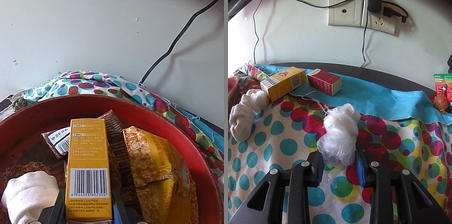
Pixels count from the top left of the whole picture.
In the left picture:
[request] Could you estimate how far the tall yellow cardboard box at <88, 170> is from the camera, in inches?
[reply] 4.4 in
[request] is the camera less than 20 in away from point <198, 139>
(yes/no)
[reply] yes
[request] 5.5 in: is point <142, 22> farther than that from the camera? (yes/no)
[reply] yes
[request] From the camera, how far is point <81, 11>, in inches?
[reply] 14.2 in
